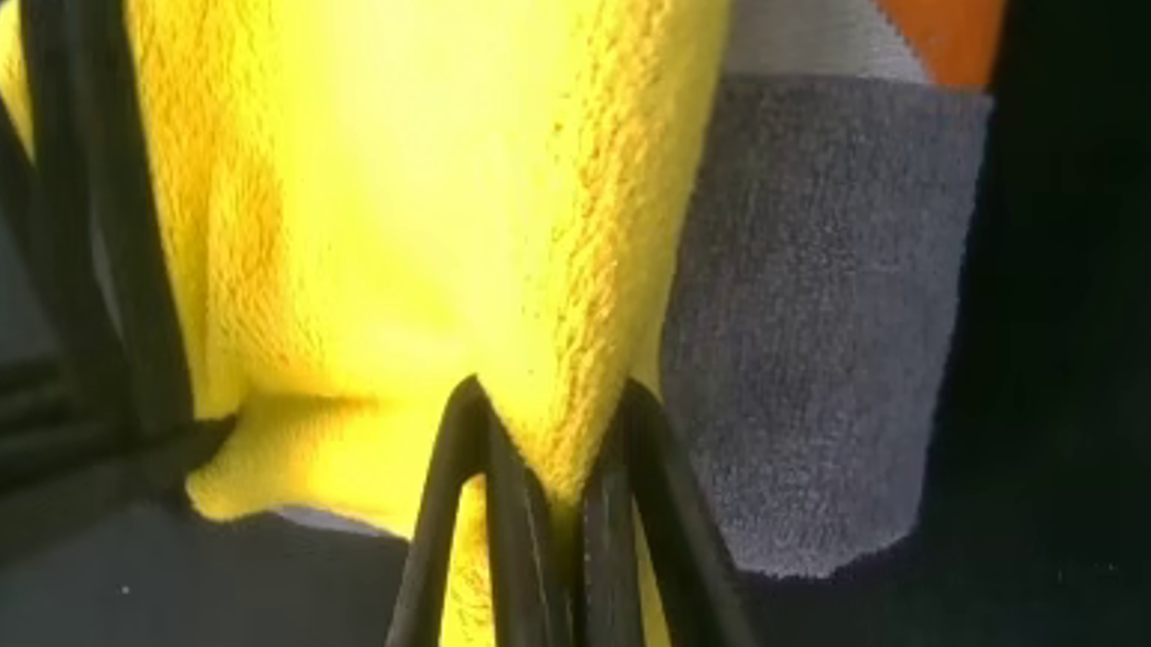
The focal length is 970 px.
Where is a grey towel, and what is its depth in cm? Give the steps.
Location: (827, 219)
Endpoints: (768, 570), (850, 79)
Apparent size = √((850 − 768)² + (570 − 79)²) = 498 px
Real size ≈ 9.0 cm
Depth = focal length × real size ÷ apparent size = 970 × 9.0 ÷ 498 = 17.5 cm
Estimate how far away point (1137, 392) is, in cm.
18.9
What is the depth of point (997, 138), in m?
0.189
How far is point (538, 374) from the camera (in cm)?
10.8
